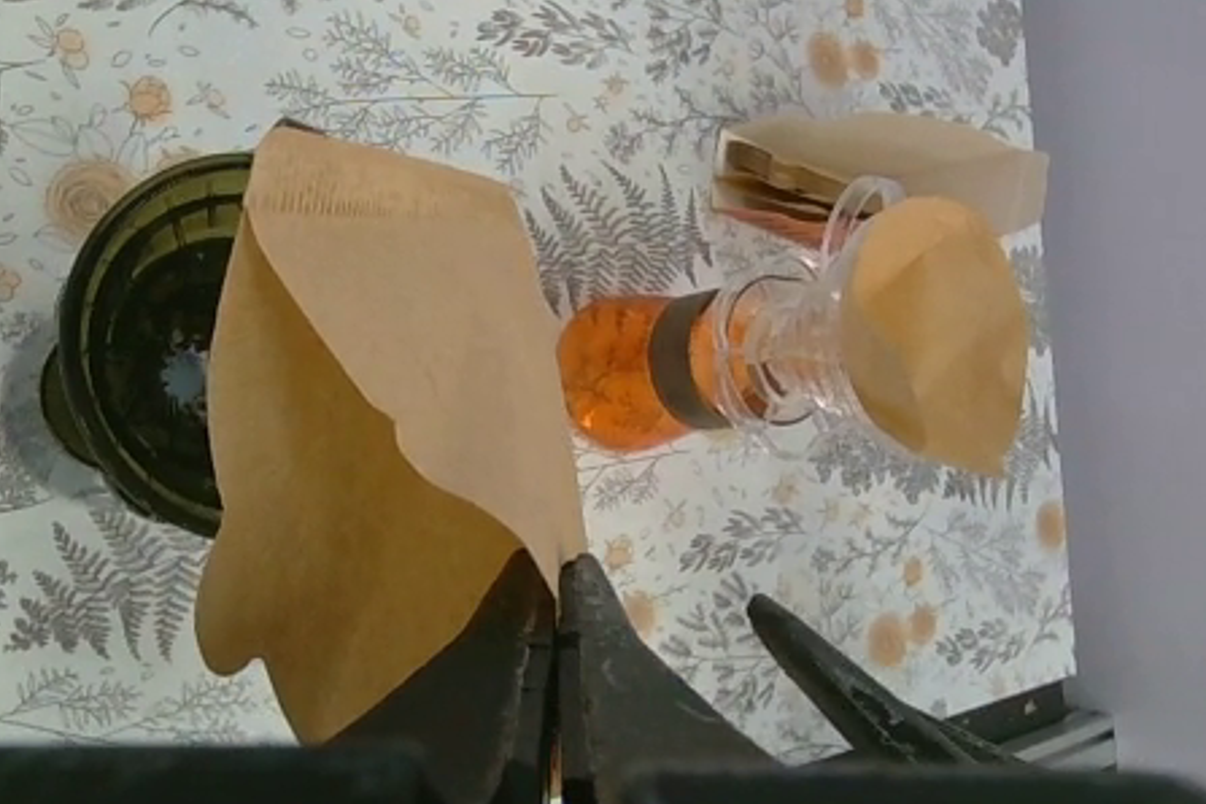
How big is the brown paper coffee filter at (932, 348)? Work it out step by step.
Actual size ≈ 10.6 cm
Edge pixels: (922, 453), (947, 201)
Apparent size = √((947 - 922)² + (453 - 201)²) = 253 px
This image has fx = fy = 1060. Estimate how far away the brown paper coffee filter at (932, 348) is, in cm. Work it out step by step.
Depth = focal length · actual size / apparent size = 1060 · 10.6 / 253 = 44.4 cm
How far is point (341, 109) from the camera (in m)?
0.522
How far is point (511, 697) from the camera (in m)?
0.086
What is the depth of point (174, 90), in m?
0.477
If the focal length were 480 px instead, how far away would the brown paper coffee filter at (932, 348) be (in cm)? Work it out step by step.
Depth = focal length · actual size / apparent size = 480 · 10.6 / 253 = 20.1 cm
